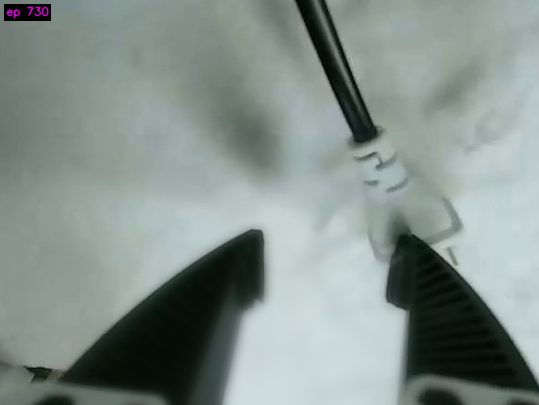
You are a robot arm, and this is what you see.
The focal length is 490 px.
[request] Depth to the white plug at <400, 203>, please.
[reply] 13.3 cm
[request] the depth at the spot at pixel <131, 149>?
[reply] 13.1 cm
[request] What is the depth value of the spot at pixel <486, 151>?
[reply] 12.4 cm
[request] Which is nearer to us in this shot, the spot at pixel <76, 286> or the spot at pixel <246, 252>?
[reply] the spot at pixel <246, 252>
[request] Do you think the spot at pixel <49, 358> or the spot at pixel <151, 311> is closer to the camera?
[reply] the spot at pixel <151, 311>
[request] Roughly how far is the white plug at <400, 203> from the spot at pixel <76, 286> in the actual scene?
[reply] 10.2 cm
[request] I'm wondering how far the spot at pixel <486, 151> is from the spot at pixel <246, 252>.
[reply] 6.6 cm
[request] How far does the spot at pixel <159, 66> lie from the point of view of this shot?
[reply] 11.9 cm
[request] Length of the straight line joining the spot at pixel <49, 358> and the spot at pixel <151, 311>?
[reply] 9.4 cm
